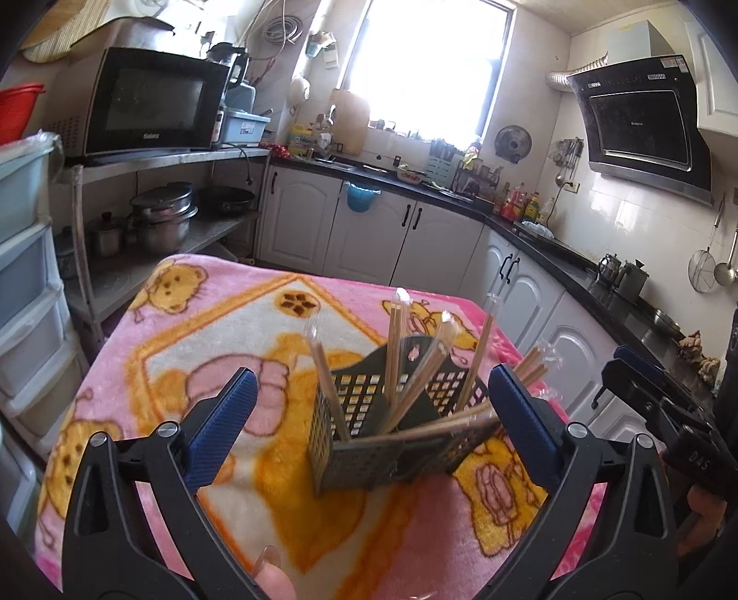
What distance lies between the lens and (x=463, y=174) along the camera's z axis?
5.824ft

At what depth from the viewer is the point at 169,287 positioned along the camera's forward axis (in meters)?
0.453

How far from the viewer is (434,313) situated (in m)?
0.654

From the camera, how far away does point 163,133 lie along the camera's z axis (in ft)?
1.599

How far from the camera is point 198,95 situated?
0.513m

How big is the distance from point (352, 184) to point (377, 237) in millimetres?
348

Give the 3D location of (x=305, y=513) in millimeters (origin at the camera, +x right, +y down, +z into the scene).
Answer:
(-62, 215, 215)

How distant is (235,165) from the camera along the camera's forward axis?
1.396m

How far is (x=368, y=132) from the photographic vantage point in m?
1.805

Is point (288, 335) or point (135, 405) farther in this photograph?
point (288, 335)

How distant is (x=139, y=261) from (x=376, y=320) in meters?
0.794

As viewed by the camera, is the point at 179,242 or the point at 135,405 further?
the point at 179,242

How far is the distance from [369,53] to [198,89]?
5.668ft

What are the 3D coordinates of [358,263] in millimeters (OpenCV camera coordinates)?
(-58, -183, 1652)

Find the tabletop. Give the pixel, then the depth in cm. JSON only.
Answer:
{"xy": [238, 489], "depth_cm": 21.4}

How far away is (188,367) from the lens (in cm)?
32.4

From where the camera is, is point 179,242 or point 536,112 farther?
point 536,112

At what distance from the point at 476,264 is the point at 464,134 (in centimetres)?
108.8
